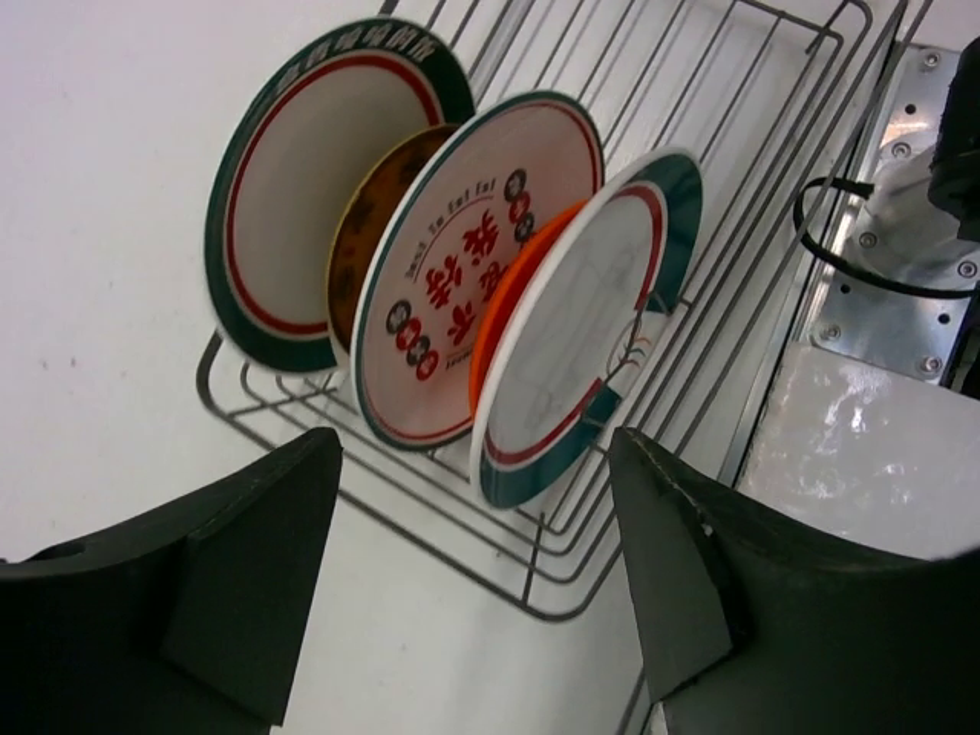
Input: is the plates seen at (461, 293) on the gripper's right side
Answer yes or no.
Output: no
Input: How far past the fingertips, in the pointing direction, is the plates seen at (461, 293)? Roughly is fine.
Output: About 0.15 m, forward only.
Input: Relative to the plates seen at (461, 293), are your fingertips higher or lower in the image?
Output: In the image, the fingertips appear lower than the plates seen at (461, 293).
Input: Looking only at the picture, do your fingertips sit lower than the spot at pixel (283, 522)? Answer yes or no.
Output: No.
